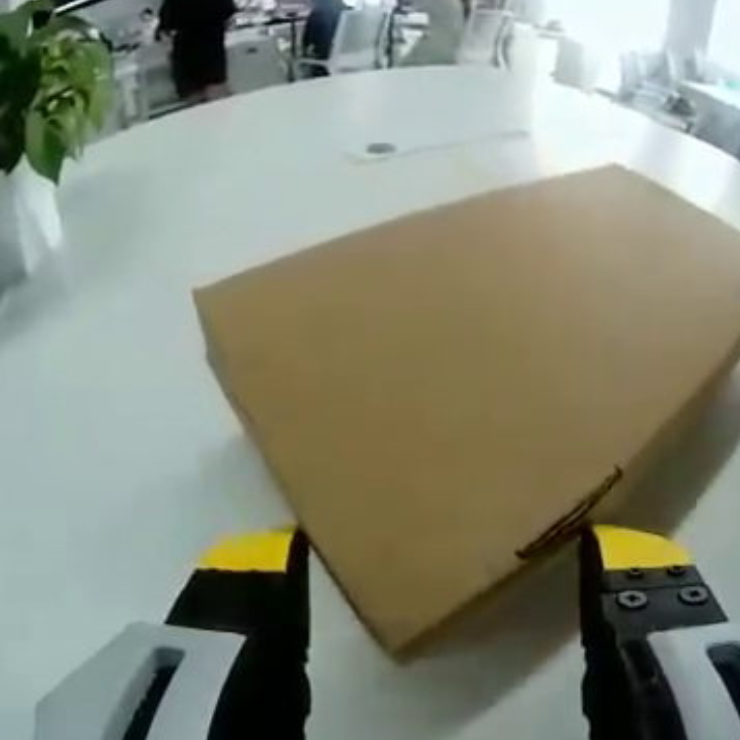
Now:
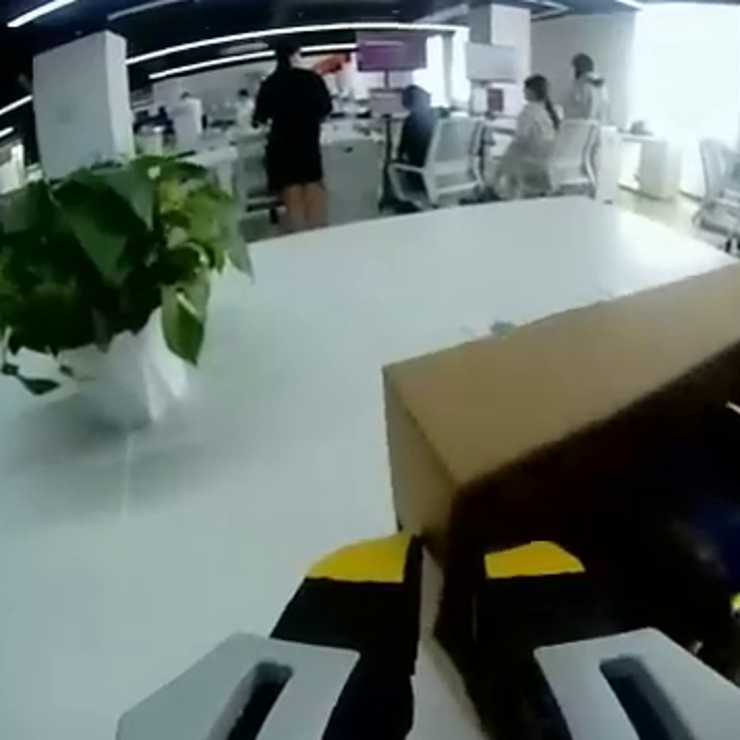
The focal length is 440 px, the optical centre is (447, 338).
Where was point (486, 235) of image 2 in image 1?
[375, 90]
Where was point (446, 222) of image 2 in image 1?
[337, 84]
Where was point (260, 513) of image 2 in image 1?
[110, 321]
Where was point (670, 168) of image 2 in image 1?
[586, 72]
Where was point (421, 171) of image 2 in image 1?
[325, 63]
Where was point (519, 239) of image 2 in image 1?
[409, 91]
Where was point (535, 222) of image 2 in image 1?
[429, 80]
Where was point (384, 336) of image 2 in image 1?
[257, 164]
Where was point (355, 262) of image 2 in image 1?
[239, 119]
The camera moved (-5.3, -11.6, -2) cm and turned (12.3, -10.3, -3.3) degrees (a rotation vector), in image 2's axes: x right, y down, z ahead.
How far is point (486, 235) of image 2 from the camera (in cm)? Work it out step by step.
In image 1: (375, 90)
Lens distortion: too large to triangulate
Estimated depth ~ 93.7 cm
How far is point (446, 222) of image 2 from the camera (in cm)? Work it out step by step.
In image 1: (337, 84)
Lens distortion: too large to triangulate
Estimated depth ~ 101.7 cm
